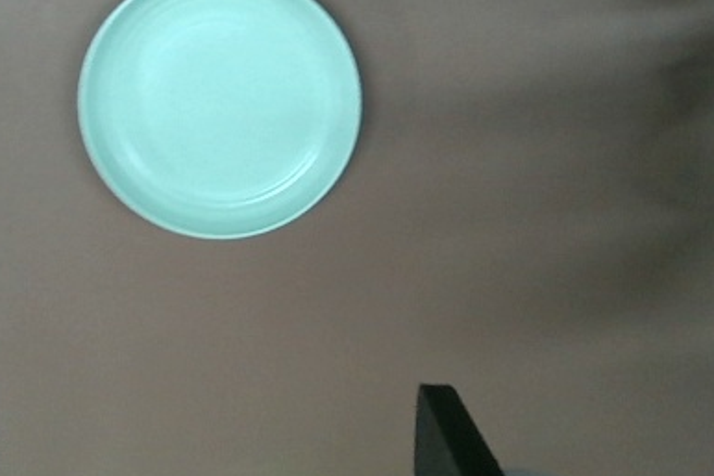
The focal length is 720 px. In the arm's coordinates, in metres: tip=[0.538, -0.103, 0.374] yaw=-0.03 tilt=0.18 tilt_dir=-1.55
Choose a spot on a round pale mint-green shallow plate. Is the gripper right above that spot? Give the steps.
Round pale mint-green shallow plate: pixel (219, 89)
Spot straight below the gripper: (231, 98)
Offset right in the picture ≈ -0.009 m
Offset up in the picture ≈ 0.007 m
Picture right, in the arm's axes = (cos(yaw), sin(yaw)) = (cos(-0.03), sin(-0.03)) = (1.000, -0.030)
Picture up, in the arm's axes = (-sin(yaw), cos(yaw)) = (0.030, 1.000)
Move = offset right * picture right + offset up * picture up = -0.009 * (1.000, -0.030) + 0.007 * (0.030, 1.000) = (-0.009, 0.007) m
New position = tip + move = (0.538, -0.103) + (-0.009, 0.007) = (0.529, -0.096) m
Distance to move = sqrt((-0.009)^2 + 0.007^2) = 0.011 m
Lined up (within 0.02 m)? 0.011 < 0.02, so yes
